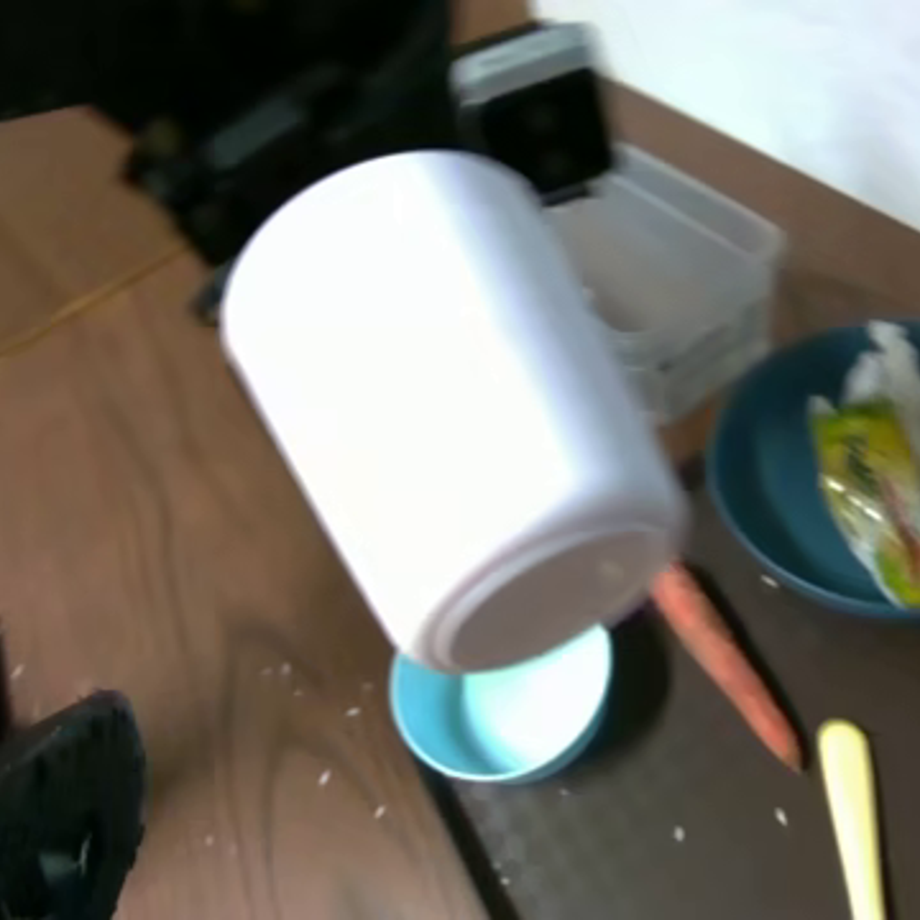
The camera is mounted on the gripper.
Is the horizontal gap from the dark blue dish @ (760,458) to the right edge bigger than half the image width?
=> no
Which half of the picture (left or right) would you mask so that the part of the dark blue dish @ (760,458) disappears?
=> right
